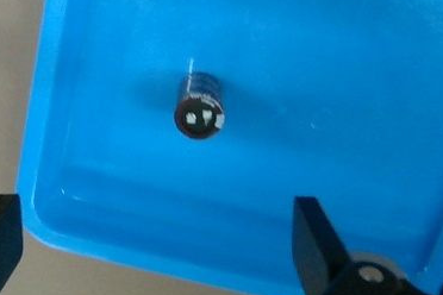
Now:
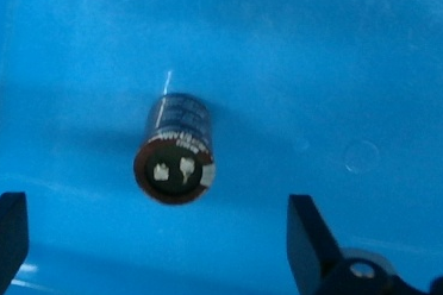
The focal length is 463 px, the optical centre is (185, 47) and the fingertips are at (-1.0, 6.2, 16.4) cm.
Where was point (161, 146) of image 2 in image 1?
[191, 102]
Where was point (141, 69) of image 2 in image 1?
[174, 55]
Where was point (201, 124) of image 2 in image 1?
[215, 90]
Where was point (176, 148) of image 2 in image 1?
[201, 103]
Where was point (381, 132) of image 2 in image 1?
[336, 103]
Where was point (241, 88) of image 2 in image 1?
[242, 70]
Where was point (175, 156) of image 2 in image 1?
[200, 108]
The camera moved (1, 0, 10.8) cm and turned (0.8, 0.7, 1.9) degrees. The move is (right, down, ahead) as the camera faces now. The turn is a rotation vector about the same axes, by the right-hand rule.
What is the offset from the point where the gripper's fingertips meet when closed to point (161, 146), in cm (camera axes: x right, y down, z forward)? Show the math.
Match in image 1: (191, 102)
Lens distortion: small
Without the rotation = (191, 102) rotated by (-0.8, -0.7, -1.9) degrees = (187, 108)
Shift in y = 108 - 146 = -38 px
Pixels from centre = 108 - 47 = 61 px
Depth = (focal length · move down - pixels from centre · move ahead) / shift = (463 · 0 - 61 · 10.8) / (-38) = (0 - 658.8) / (-38) = -658.8 / (-38) = 17.3 cm
Right of the camera = (x - centre x) · depth / focal length = (161 - 185) · 17.3 / 463 = -0.9 cm
Down from the camera = (y - centre y) · depth / focal length = (146 - 47) · 17.3 / 463 = 3.7 cm
From the fingertips = (right, down, depth) - fingertips = (-0.9, 3.7, 17.3) - (-1.0, 6.2, 16.4) = (0.1, -2.5, 0.9) cm
Is that point where the fingertips would close? no
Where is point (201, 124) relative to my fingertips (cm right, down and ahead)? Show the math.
Match in image 1: (215, 90)
Lens distortion: small
Without the rotation = (215, 90) rotated by (-0.8, -0.7, -1.9) degrees = (211, 96)
Shift in y = 96 - 124 = -28 px
Pixels from centre = 96 - 47 = 49 px
Depth = (focal length · move down - pixels from centre · move ahead) / shift = (463 · 0 - 49 · 10.8) / (-28) = (0 - 529.2) / (-28) = -529.2 / (-28) = 18.9 cm
Right of the camera = (x - centre x) · depth / focal length = (201 - 185) · 18.9 / 463 = 0.7 cm
Down from the camera = (y - centre y) · depth / focal length = (124 - 47) · 18.9 / 463 = 3.1 cm
From the fingertips = (right, down, depth) - fingertips = (0.7, 3.1, 18.9) - (-1.0, 6.2, 16.4) = (1.7, -3.1, 2.5) cm
Is that point where the fingertips would close? no
